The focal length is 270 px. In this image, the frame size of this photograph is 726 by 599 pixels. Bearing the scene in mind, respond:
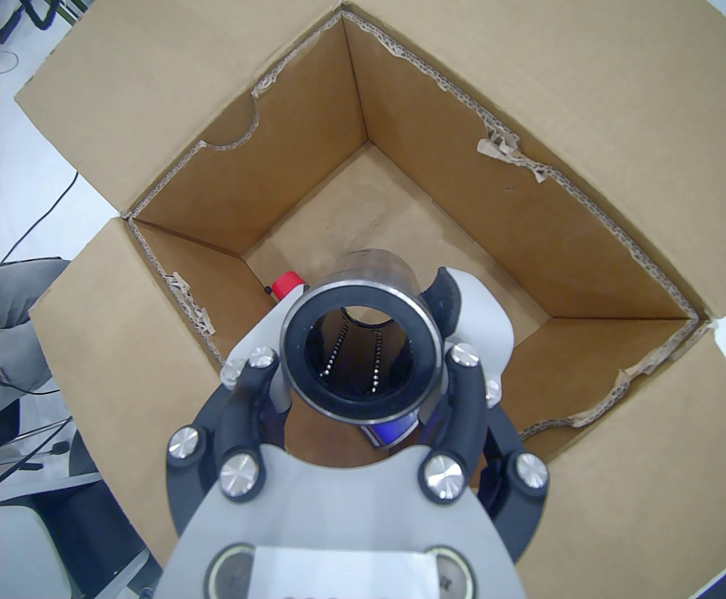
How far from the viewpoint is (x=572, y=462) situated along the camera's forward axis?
132 millimetres

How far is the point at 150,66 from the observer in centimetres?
17.6

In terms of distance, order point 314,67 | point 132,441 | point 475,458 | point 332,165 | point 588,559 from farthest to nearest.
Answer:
1. point 332,165
2. point 314,67
3. point 132,441
4. point 588,559
5. point 475,458

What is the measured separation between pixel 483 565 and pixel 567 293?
238 millimetres

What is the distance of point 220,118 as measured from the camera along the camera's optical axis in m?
0.192

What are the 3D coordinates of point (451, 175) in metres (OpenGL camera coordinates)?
(0.085, 0.103, -0.237)

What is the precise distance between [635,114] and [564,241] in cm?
8.1

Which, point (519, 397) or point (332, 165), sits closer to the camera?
point (519, 397)

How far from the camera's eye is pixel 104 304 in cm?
18.8

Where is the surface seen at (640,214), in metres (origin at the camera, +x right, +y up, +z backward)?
(0.151, 0.041, -0.131)

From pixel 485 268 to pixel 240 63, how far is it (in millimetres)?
287

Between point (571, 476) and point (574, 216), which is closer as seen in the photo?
point (571, 476)

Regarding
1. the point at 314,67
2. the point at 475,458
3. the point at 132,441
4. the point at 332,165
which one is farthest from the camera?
the point at 332,165

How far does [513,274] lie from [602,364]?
0.444 ft

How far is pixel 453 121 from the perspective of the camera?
182 millimetres

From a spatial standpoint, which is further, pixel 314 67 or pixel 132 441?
pixel 314 67

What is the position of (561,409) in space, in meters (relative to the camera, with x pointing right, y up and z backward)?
(0.124, -0.071, -0.155)

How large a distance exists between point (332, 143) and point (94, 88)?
0.200 m

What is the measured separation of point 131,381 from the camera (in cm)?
17.8

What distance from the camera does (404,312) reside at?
0.284ft

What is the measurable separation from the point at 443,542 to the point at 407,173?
32.3cm

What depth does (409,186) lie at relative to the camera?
31.5 cm

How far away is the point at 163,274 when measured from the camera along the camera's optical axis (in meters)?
0.193
